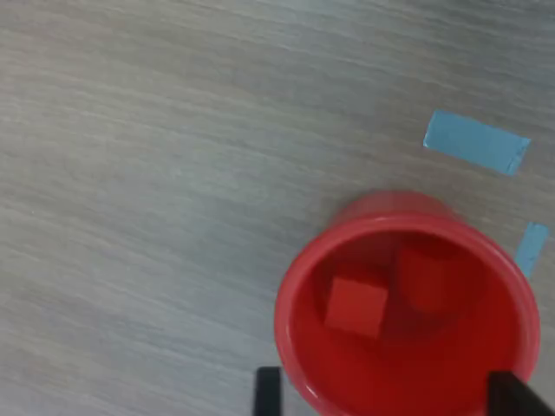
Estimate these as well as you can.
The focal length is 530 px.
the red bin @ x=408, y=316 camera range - 26.8 cm
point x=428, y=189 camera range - 25.4 cm
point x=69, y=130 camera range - 28.1 cm
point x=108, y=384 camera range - 32.2 cm
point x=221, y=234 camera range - 28.1 cm
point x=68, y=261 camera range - 30.3 cm
